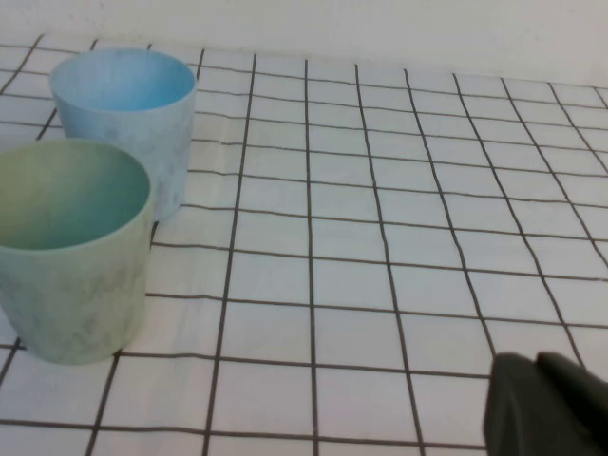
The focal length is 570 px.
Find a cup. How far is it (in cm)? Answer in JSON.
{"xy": [77, 199], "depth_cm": 28.0}
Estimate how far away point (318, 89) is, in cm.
51.5
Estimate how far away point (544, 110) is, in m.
0.54
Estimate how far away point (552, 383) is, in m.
0.10
